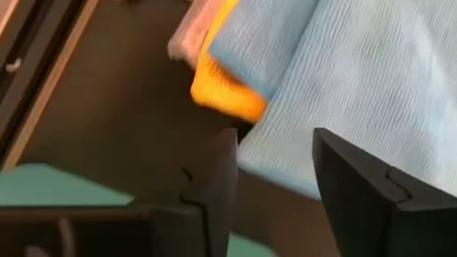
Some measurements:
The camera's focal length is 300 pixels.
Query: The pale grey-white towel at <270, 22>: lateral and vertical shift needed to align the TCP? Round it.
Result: Left 0 centimeters / up 4 centimeters.
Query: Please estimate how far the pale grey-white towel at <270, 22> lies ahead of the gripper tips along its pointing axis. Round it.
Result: 4 centimeters.
